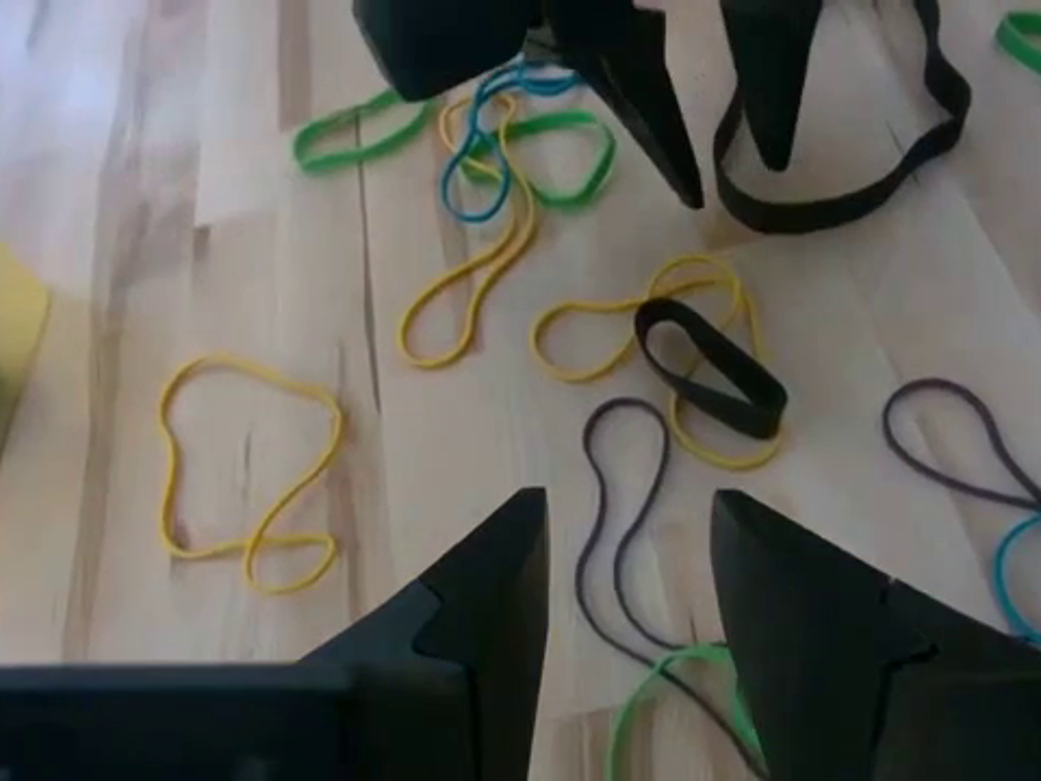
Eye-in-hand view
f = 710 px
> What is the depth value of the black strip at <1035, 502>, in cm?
19.7 cm.
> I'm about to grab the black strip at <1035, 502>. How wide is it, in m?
0.025 m.
